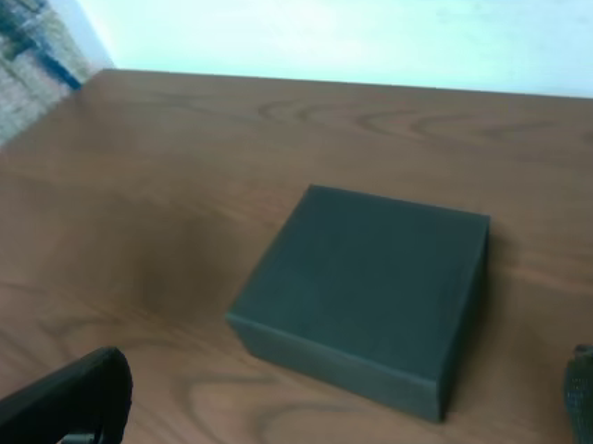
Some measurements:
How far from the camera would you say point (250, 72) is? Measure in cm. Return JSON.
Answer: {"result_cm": 92.6}
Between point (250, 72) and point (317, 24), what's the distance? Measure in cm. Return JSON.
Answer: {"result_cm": 21.0}
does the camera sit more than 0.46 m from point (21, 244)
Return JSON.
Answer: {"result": true}
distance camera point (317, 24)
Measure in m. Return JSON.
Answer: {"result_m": 0.763}
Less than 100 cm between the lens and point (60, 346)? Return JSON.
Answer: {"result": true}
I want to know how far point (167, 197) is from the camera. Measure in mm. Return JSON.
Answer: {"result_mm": 704}
